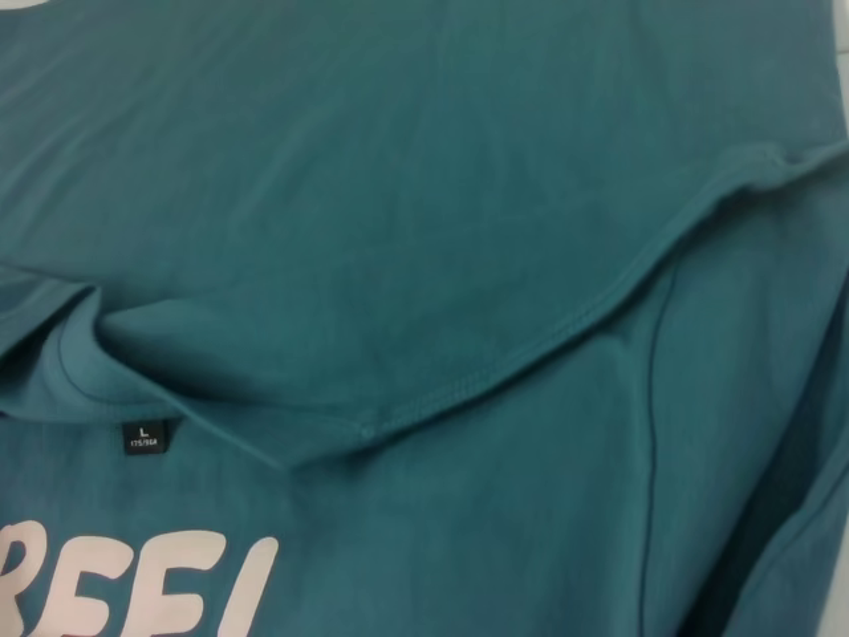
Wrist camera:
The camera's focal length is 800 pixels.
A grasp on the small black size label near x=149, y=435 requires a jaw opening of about 0.5in.
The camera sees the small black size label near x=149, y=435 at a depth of 12.1in.
